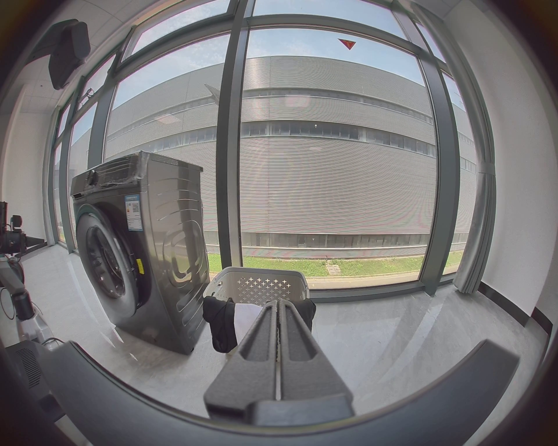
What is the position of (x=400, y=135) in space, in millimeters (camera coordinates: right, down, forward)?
(791, -574, 731)

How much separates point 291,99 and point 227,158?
1.674 feet

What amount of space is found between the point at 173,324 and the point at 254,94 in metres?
1.198

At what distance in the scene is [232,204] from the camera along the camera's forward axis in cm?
77.4

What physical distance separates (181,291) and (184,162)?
21.03 inches

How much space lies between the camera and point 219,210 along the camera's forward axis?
0.733 meters

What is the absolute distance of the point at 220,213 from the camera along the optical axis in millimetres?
736

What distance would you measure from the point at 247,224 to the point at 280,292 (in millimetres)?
423

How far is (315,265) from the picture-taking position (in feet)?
3.037

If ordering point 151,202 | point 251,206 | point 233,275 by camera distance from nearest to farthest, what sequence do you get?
point 151,202 < point 233,275 < point 251,206

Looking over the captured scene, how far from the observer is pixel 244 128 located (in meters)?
0.789

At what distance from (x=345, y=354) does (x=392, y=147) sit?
1.180m

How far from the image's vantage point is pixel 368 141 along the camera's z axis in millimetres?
758

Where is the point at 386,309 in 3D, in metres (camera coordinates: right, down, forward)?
(0.696, 0.558, 0.764)

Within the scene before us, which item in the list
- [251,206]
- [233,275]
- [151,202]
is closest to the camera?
[151,202]

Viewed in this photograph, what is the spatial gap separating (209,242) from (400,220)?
1.232m

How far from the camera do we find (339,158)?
0.789 meters

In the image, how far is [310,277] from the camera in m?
0.938

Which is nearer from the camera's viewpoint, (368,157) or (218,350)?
(218,350)

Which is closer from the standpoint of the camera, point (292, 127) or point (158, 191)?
point (158, 191)

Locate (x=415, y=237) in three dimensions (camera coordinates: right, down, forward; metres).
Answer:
(0.991, 0.102, 0.861)

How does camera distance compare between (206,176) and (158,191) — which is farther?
(206,176)

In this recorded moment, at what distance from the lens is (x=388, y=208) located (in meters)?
0.829
